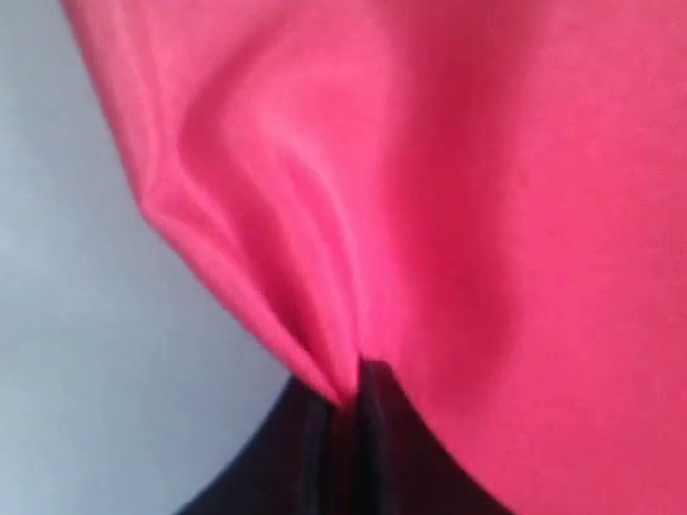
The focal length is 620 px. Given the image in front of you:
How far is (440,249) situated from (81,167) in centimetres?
8.0

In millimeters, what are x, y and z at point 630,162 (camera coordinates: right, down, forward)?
(60, -20, 132)

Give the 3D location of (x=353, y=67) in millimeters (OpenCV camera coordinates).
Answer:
(2, -39, 125)

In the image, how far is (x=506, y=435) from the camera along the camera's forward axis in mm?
143

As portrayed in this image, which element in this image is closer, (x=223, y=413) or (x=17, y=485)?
(x=223, y=413)

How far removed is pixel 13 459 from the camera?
0.17 m

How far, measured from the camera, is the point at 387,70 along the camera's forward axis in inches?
5.00

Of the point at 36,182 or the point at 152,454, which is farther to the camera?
the point at 152,454

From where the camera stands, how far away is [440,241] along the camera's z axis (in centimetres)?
13.5

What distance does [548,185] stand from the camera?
13.2 cm

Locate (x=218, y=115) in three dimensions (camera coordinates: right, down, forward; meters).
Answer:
(-0.025, -0.028, 0.124)

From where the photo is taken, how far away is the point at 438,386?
0.464 feet

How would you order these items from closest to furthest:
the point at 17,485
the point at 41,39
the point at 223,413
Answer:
the point at 41,39
the point at 223,413
the point at 17,485

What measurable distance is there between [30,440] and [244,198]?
0.10m

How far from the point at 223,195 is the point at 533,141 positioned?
0.214 ft

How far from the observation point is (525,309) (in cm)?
13.7

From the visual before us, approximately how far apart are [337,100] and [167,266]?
53 millimetres

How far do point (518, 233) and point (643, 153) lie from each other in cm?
3.0

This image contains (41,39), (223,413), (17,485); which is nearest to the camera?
(41,39)

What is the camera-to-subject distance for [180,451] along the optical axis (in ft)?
0.53

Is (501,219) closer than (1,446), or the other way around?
(501,219)

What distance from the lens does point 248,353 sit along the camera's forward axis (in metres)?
0.14
